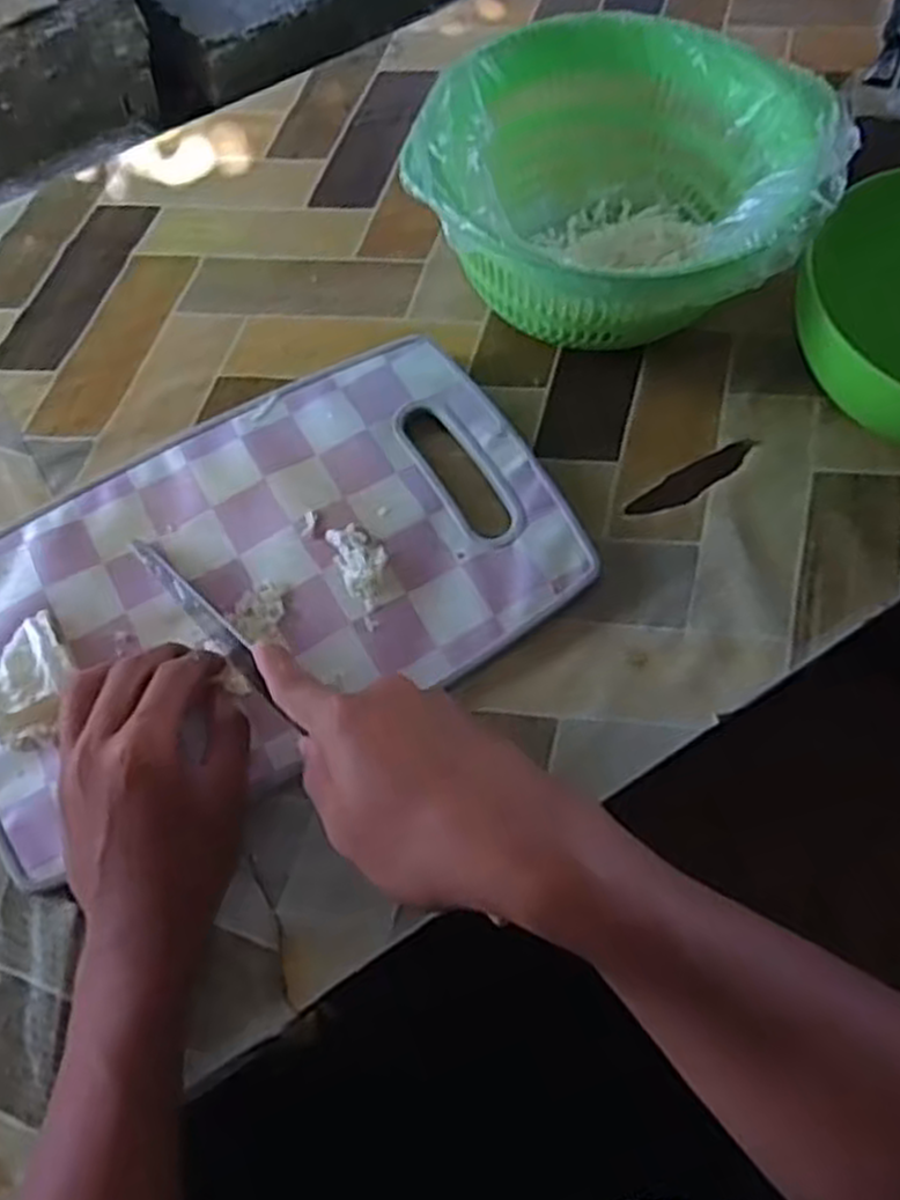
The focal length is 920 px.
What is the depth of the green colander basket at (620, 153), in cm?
57.8
